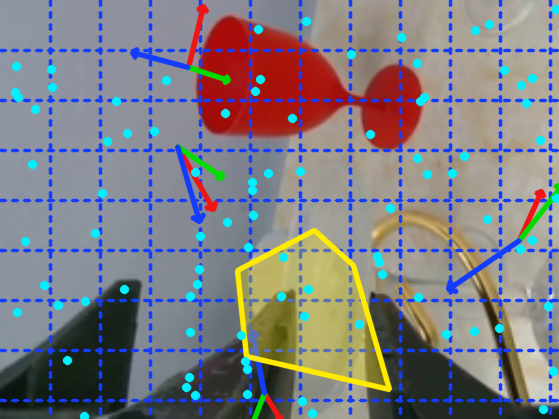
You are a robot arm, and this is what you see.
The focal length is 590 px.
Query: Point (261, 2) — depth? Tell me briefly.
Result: Depth: 0.646 m.
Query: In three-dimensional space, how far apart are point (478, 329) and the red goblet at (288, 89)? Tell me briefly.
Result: Estimated: 0.225 m.
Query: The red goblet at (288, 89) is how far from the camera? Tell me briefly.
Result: The depth is 0.413 m.
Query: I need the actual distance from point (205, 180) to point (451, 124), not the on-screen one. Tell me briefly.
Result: That's roughly 0.309 m.
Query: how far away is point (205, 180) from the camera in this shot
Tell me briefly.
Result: The camera is 0.675 m from point (205, 180).
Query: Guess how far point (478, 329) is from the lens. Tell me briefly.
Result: Maybe 0.429 m.
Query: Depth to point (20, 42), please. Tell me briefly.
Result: It's about 0.537 m away.
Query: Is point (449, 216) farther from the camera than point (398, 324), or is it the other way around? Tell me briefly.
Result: Point (449, 216) is further away.
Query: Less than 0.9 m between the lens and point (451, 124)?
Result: yes
